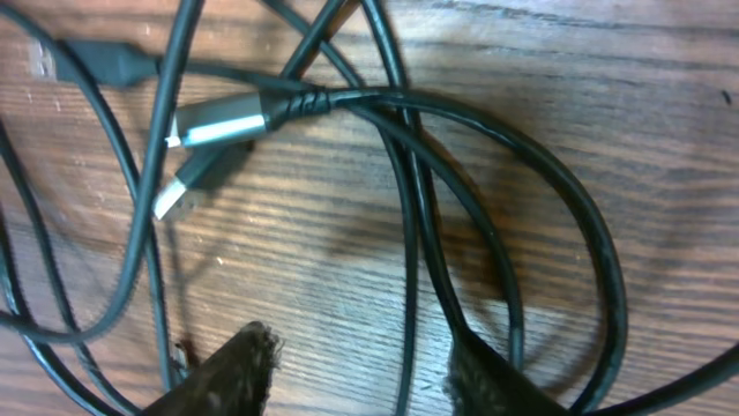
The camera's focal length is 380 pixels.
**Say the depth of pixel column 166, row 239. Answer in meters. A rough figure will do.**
The camera is 0.13 m from pixel column 166, row 239.

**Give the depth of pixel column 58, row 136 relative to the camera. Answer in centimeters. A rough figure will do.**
About 14 cm.

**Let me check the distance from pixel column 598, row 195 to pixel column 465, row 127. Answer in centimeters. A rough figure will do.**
It comes to 4 cm.

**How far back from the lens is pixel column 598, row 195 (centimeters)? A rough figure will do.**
The camera is 9 cm from pixel column 598, row 195.

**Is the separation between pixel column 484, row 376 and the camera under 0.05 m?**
no

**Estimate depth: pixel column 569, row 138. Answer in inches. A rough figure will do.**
Roughly 4 in from the viewpoint.

